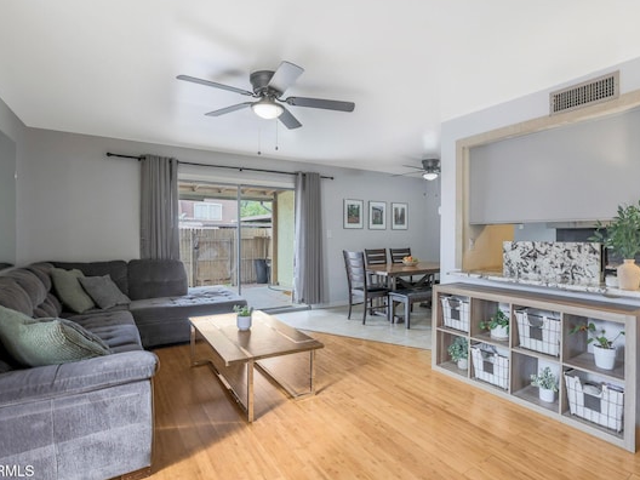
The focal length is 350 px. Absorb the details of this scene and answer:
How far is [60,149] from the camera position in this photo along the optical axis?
4237 millimetres

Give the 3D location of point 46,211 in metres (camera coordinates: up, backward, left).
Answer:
(0.33, -4.18, 3.10)

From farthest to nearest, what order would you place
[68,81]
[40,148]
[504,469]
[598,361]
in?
[40,148] → [68,81] → [598,361] → [504,469]

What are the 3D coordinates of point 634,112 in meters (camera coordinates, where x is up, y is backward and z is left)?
(0.86, -2.28, -2.11)

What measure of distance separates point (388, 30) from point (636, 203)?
6.49 ft

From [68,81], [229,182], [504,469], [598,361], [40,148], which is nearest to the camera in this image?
[504,469]

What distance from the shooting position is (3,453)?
157 centimetres

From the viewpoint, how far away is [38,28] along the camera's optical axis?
82.2 inches

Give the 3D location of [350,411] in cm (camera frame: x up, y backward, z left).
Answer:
(-120, -248, -22)

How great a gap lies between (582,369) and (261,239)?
4.60 m

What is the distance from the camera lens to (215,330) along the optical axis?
300cm

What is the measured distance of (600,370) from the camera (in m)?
2.16

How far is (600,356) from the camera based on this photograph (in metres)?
2.18

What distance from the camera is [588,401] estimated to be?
2.20 m

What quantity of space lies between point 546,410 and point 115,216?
15.9 ft

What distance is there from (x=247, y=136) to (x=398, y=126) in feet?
5.87

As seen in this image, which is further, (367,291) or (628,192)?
(367,291)

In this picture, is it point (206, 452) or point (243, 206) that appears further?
point (243, 206)

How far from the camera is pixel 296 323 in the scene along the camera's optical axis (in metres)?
4.93

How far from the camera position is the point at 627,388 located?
6.56 feet

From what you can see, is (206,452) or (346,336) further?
(346,336)

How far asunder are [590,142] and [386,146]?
8.40ft

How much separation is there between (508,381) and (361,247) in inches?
157
